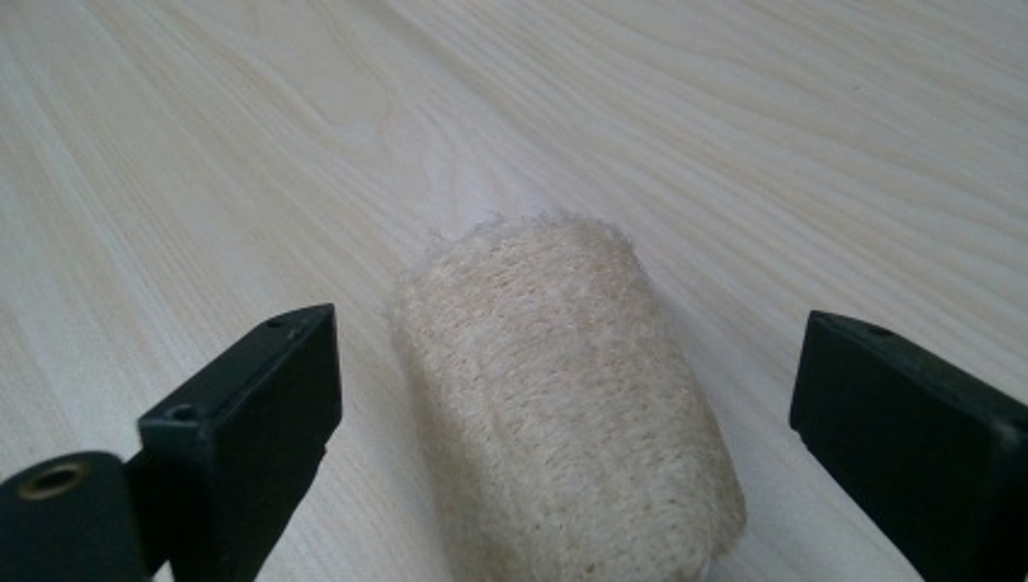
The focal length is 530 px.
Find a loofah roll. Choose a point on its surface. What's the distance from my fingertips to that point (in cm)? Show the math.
Where the fingertips would meet: at (554, 321), depth ≈ 11.2 cm
Loofah roll: at (587, 491), depth ≈ 8.7 cm
Ahead = object depth - fingertip depth = 8.7 - 11.2 = -2.5 cm
Right of the fingertips ≈ 0.4 cm
Down from the fingertips ≈ 2.7 cm
Total distance = sqrt(ahead^2 + right^2 + down^2) = sqrt((-2.5)^2 + 0.4^2 + 2.7^2) = 3.7 cm
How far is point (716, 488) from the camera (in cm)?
9.0
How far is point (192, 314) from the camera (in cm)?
17.3
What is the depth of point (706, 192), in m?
0.189
